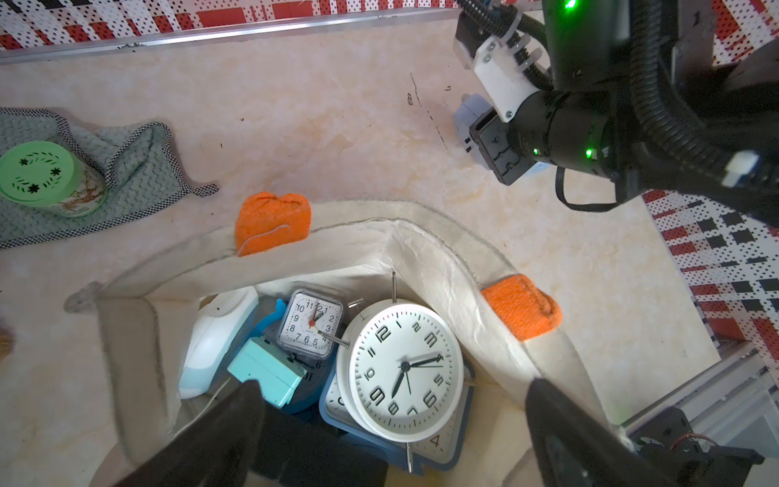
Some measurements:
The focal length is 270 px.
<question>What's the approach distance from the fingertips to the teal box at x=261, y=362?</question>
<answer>approximately 11.7 centimeters</answer>
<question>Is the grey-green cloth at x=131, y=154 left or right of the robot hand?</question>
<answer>left</answer>
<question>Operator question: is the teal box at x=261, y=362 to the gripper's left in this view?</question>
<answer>yes</answer>
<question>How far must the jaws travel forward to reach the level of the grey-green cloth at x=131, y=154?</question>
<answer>approximately 29.6 centimeters</answer>
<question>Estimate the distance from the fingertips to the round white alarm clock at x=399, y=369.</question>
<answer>approximately 15.6 centimeters</answer>
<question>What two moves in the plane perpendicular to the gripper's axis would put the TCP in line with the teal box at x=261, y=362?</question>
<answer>left: 12.3 centimeters, then down: 12.2 centimeters</answer>
